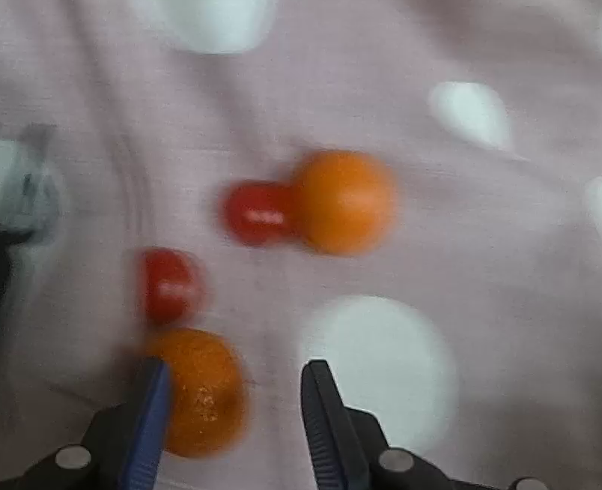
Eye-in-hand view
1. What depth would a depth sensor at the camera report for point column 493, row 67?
26.8 cm
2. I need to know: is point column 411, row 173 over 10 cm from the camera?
yes
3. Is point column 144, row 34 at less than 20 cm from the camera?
yes
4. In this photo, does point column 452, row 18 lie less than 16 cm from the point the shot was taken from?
no
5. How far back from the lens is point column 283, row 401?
16.8 cm
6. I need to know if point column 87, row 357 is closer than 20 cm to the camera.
yes
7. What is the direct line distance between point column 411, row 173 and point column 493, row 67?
11.9 cm
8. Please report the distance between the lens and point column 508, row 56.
26.2 cm
